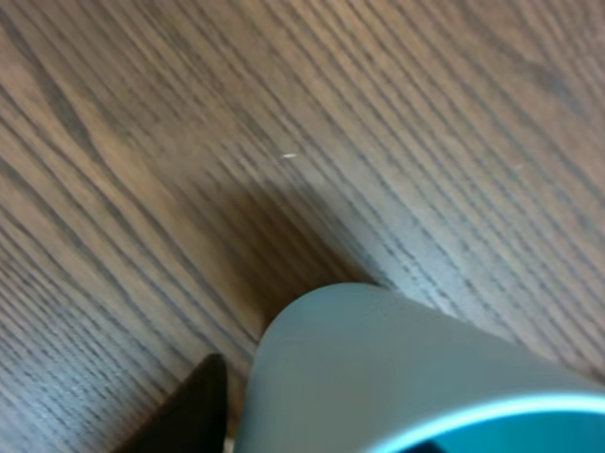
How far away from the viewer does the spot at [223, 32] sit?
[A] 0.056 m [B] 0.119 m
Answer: B
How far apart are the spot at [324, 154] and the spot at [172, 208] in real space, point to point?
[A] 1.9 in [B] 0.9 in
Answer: A
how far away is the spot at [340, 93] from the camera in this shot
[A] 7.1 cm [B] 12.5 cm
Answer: B
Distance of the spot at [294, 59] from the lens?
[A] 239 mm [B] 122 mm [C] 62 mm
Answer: B
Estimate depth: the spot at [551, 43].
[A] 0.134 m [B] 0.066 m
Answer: A
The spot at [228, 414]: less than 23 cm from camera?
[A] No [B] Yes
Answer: B
